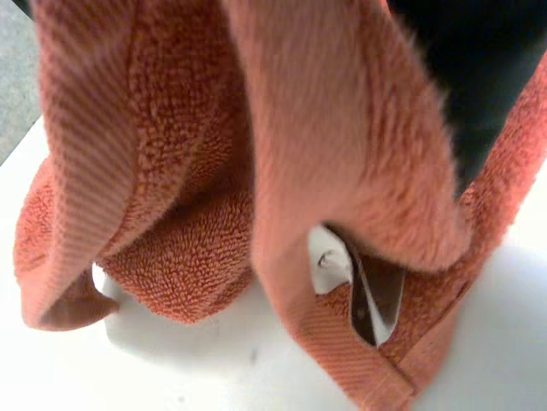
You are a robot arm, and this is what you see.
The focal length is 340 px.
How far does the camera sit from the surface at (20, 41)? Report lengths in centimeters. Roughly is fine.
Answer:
Looks like 50 cm.
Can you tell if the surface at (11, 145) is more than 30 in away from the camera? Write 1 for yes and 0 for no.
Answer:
0
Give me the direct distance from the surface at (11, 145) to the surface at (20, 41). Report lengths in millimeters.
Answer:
About 160 mm, straight-line.
